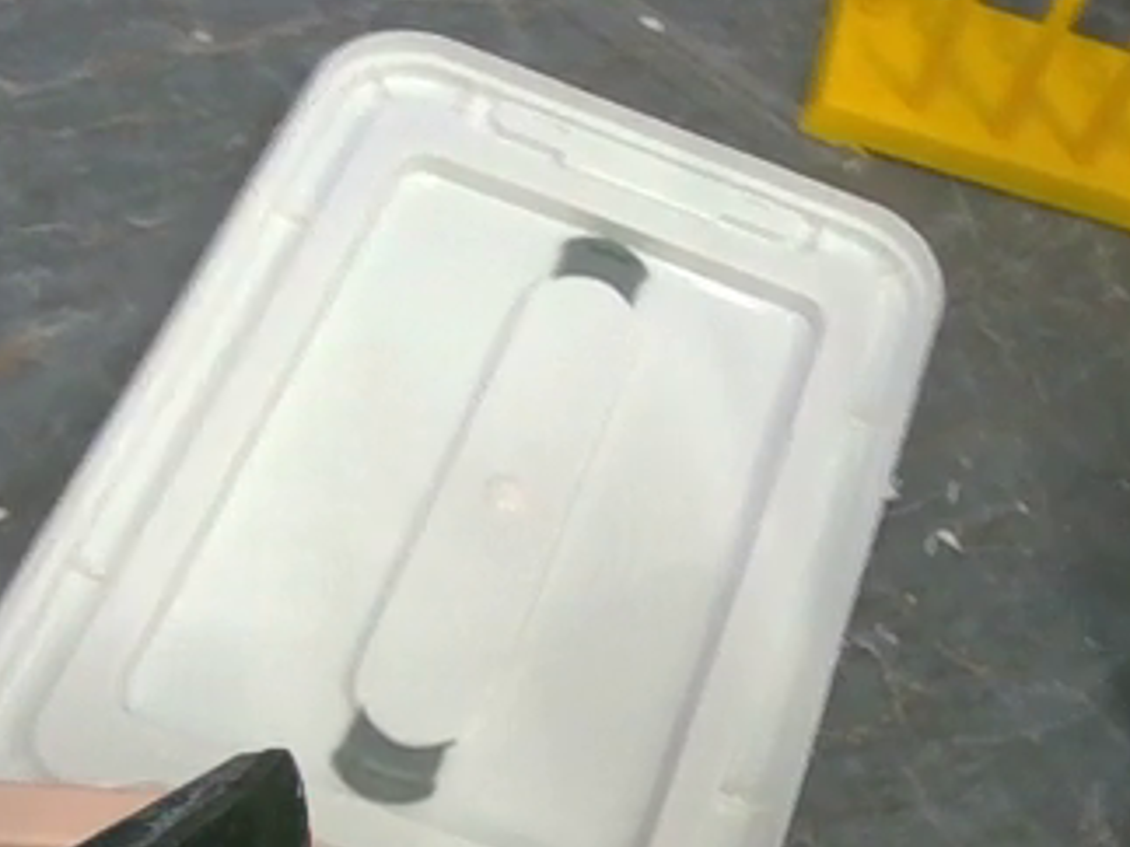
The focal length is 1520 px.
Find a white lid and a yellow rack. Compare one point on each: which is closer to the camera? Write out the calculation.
White lid: at (453, 551), depth ≈ 44.8 cm
Yellow rack: at (1026, 106), depth ≈ 55.5 cm
Comparison: 44.8 < 55.5
Closer to the camera: white lid
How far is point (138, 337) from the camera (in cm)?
45.7
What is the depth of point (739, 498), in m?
0.48
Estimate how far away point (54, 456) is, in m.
0.44
